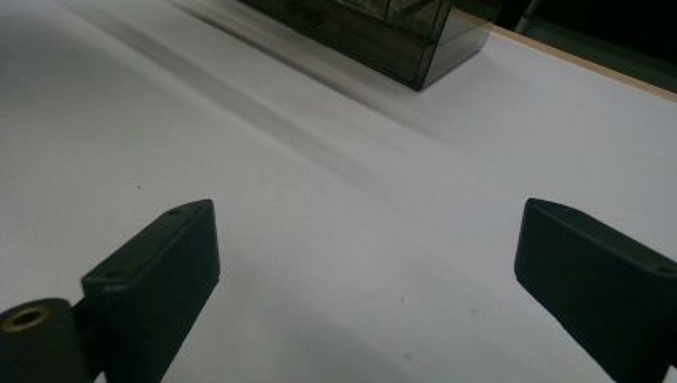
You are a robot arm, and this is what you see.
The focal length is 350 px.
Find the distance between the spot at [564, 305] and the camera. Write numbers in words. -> Eight centimetres
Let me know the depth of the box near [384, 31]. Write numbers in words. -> Twenty-six centimetres
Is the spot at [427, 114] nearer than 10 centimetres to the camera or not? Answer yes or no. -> No
